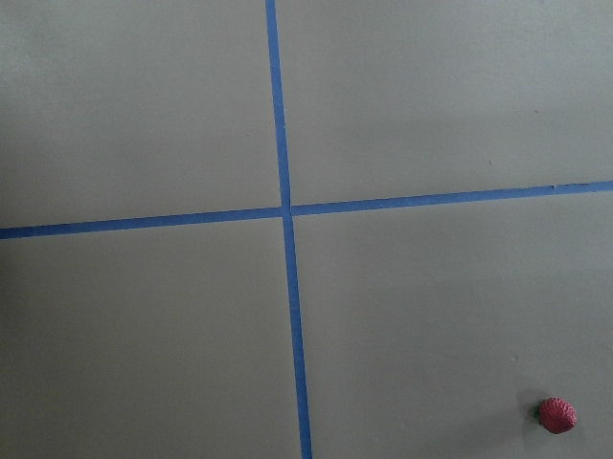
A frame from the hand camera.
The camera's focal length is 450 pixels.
<question>From this vantage point, how far off is the spot at x=438, y=311?</question>
<answer>427 mm.</answer>
<question>how far apart the spot at x=507, y=131 and the spot at x=336, y=191</question>
<answer>182 mm.</answer>
<question>If I drew a straight line from the spot at x=438, y=311 to the spot at x=249, y=359, how long would it be?</question>
<answer>185 mm.</answer>
<question>the depth at the spot at x=249, y=359?</question>
<answer>417 mm.</answer>
<question>Let me check the distance from the spot at x=164, y=177 to the spot at x=469, y=99.</question>
<answer>311 mm.</answer>
